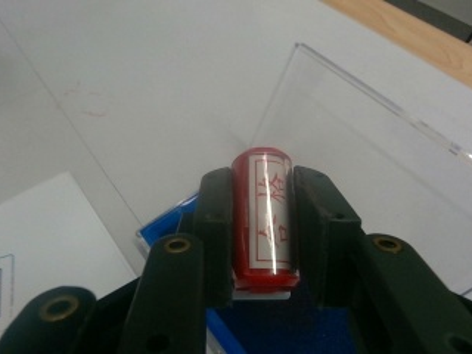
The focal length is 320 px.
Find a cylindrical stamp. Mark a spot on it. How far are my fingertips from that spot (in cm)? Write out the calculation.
Where the fingertips would meet: at (259, 195), depth: about 11.2 cm
Cylindrical stamp: at (263, 264), depth: about 8.5 cm
Ahead = object depth - fingertip depth = 8.5 - 11.2 = -2.7 cm
Right of the fingertips: about -0.1 cm
Down from the fingertips: about 1.7 cm
Total distance = sqrt(ahead^2 + right^2 + down^2) = sqrt((-2.7)^2 + (-0.1)^2 + 1.7^2) = 3.2 cm
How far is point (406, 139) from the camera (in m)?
0.250
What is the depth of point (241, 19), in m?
0.340
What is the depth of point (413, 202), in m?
0.221
